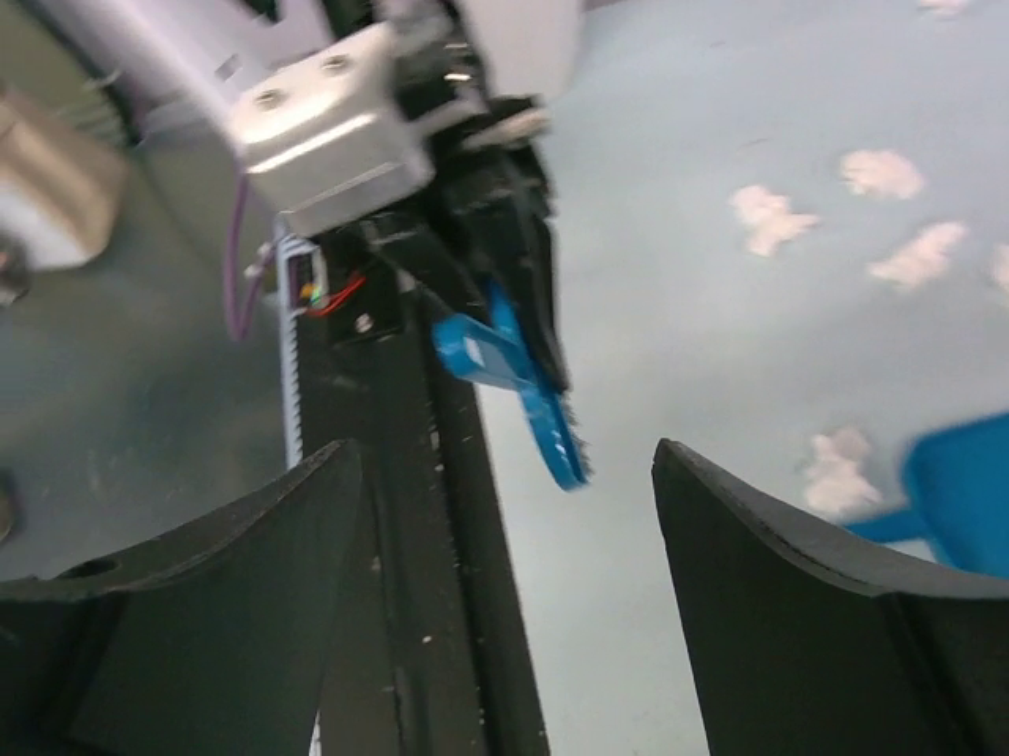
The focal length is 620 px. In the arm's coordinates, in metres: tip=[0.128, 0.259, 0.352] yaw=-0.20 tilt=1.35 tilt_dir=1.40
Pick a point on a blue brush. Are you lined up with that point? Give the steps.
Blue brush: pixel (484, 355)
Going straight down, the gripper lands at: (570, 609)
Gap right in the picture ≈ -0.013 m
Gap up in the picture ≈ 0.047 m
Picture right, in the arm's axes = (cos(yaw), sin(yaw)) = (cos(-0.20), sin(-0.20)) = (0.980, -0.199)
Picture up, in the arm's axes = (-sin(yaw), cos(yaw)) = (0.199, 0.980)
Move = gap right · picture right + gap up · picture up = -0.013 · (0.980, -0.199) + 0.047 · (0.199, 0.980) = (-0.003, 0.049) m
Goal = tip + move = (0.128, 0.259) + (-0.003, 0.049) = (0.125, 0.308) m
Length of the move = √((-0.003)² + 0.049²) = 0.049 m
Lined up (within 0.02 m)? 0.049 ≥ 0.02, so no
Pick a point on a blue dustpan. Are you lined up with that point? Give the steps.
Blue dustpan: pixel (957, 465)
Going straight down, the gripper lands at: (570, 609)
Gap right in the picture ≈ 0.285 m
Gap up in the picture ≈ 0.091 m
Picture right, in the arm's axes = (cos(yaw), sin(yaw)) = (cos(-0.20), sin(-0.20)) = (0.980, -0.199)
Picture up, in the arm's axes = (-sin(yaw), cos(yaw)) = (0.199, 0.980)
Move = gap right · picture right + gap up · picture up = 0.285 · (0.980, -0.199) + 0.091 · (0.199, 0.980) = (0.297, 0.032) m
Goal = tip + move = (0.128, 0.259) + (0.297, 0.032) = (0.425, 0.291) m
Length of the move = √(0.297² + 0.032²) = 0.299 m
Lined up (within 0.02 m)? 0.299 ≥ 0.02, so no
